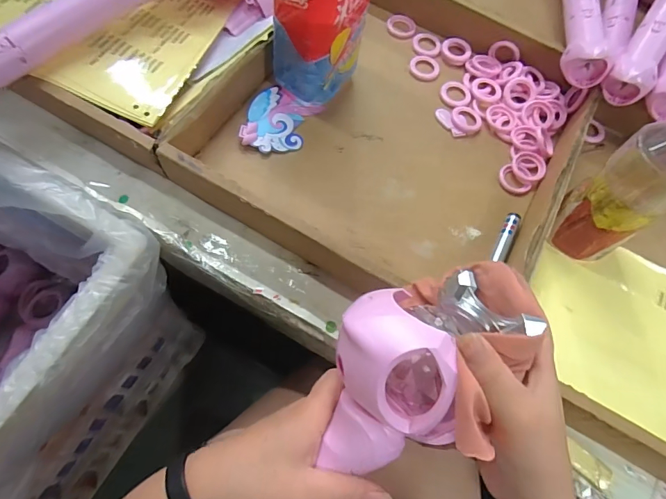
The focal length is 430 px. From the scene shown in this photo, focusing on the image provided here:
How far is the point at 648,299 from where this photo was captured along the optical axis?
0.44 meters

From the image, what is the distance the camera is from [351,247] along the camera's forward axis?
43.3 cm

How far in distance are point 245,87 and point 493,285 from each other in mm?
344

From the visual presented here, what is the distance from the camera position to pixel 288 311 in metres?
0.40

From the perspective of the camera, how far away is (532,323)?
248mm

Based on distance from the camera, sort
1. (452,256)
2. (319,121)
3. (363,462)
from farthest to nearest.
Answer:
(319,121)
(452,256)
(363,462)

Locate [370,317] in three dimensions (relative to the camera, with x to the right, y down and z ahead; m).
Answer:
(0.022, 0.039, 0.250)

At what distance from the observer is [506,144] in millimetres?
494

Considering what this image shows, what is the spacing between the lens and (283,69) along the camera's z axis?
0.47 m

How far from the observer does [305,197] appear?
0.44 meters

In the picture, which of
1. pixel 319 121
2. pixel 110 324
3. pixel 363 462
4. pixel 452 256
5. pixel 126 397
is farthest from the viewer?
pixel 126 397

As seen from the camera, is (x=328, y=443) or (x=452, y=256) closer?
(x=328, y=443)

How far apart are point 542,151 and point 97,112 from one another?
1.532 feet

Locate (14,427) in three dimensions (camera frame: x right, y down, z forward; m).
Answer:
(-0.251, 0.140, 0.338)

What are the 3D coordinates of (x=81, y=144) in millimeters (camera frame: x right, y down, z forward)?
(-258, -107, 441)

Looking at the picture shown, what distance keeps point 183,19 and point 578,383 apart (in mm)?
551

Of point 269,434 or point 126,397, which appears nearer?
point 269,434

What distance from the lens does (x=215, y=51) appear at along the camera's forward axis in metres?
0.46

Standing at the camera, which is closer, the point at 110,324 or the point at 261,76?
the point at 110,324

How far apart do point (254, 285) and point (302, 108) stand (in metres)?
0.21

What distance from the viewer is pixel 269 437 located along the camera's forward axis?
26.7cm

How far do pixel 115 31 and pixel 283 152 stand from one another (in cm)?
20.8

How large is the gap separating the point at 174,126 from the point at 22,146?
16.9cm
